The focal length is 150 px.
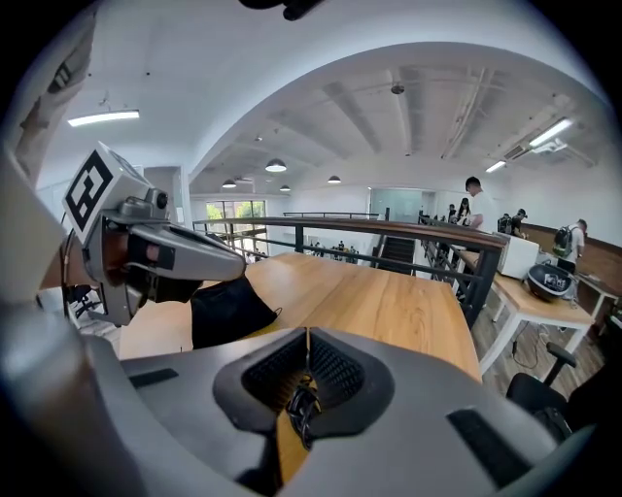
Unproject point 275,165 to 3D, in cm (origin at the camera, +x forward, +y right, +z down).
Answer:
(303.9, -81.4, -204.8)

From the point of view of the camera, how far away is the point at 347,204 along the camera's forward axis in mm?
6004

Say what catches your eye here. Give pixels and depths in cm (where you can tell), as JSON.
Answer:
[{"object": "railing", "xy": [390, 233], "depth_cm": 74.1}, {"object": "cord", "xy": [301, 402]}, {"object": "bag", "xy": [227, 311], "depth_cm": 39.9}]

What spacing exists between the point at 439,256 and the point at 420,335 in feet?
6.920

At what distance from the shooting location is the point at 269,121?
9.308 ft

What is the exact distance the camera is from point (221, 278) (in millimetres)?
119

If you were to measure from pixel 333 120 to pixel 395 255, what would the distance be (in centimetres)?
475.2

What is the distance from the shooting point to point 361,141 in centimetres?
391.8

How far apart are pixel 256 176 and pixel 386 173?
5.181 meters

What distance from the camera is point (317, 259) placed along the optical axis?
33.99 inches

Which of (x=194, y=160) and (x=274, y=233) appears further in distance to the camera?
(x=274, y=233)

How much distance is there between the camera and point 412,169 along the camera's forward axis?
4260 millimetres

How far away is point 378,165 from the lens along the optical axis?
15.736 feet

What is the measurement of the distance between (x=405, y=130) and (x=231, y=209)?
6.642 metres

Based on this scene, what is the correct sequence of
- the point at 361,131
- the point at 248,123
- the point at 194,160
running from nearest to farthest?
the point at 248,123 < the point at 194,160 < the point at 361,131

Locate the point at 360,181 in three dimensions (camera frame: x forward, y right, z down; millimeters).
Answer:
(5360, 1979, -2929)

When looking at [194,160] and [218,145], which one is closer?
[218,145]

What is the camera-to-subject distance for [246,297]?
45.2cm
